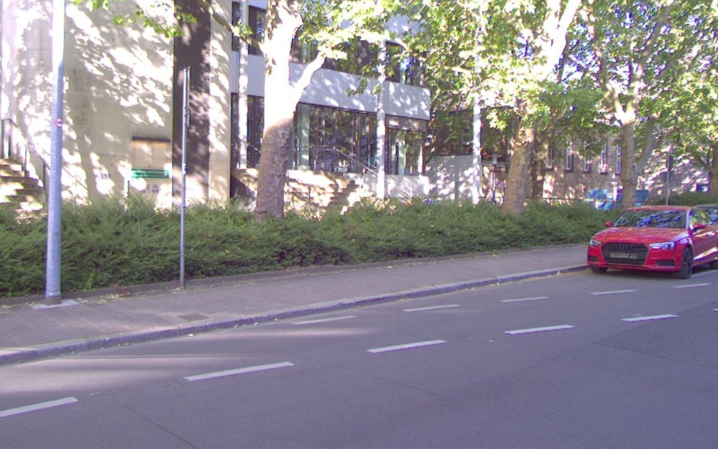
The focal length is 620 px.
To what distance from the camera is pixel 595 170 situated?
5817 centimetres

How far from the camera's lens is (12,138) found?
51.2ft

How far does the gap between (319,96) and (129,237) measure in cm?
2072

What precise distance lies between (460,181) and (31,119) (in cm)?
3355

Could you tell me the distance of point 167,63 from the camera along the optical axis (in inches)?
692

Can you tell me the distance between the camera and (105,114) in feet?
53.2

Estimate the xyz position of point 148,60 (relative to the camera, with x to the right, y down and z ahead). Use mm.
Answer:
(-6094, -4606, 17097)

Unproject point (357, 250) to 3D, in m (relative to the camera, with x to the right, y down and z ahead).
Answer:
(-0.07, 0.49, 12.54)

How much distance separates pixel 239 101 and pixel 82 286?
13.7 metres

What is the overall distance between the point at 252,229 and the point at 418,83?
30.7m

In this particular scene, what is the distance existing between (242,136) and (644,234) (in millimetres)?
12675

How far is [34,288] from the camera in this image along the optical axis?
7668 mm

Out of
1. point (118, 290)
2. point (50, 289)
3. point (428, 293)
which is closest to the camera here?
point (50, 289)

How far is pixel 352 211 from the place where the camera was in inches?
577

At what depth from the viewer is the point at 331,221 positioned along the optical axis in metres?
13.9

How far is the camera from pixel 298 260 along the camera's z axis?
37.1 feet

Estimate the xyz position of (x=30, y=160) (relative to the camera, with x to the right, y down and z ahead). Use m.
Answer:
(-8.73, -1.62, 15.35)

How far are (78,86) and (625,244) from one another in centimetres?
1355

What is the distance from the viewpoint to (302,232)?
11.2m

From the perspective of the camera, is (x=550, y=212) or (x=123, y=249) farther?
(x=550, y=212)

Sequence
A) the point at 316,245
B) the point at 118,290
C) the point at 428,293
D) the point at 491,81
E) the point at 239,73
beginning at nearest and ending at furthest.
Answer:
the point at 118,290 < the point at 428,293 < the point at 316,245 < the point at 491,81 < the point at 239,73

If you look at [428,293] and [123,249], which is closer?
[123,249]

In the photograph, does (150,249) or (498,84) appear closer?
(150,249)
